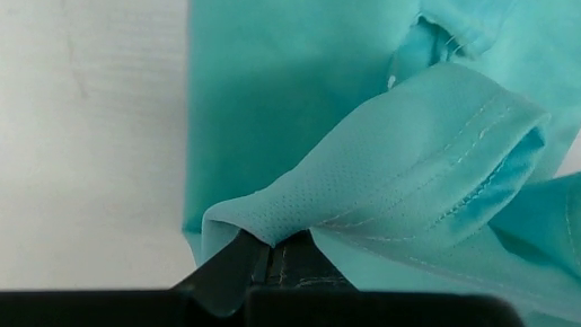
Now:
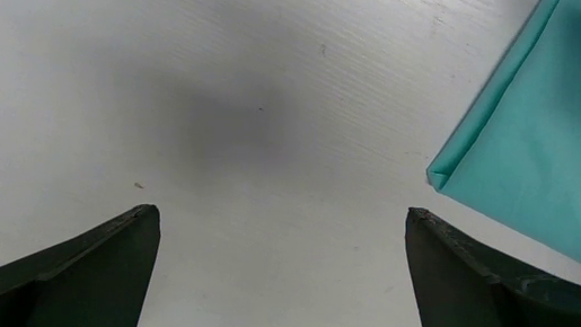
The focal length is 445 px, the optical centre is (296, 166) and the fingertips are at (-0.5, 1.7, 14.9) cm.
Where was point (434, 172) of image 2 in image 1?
[184, 229]
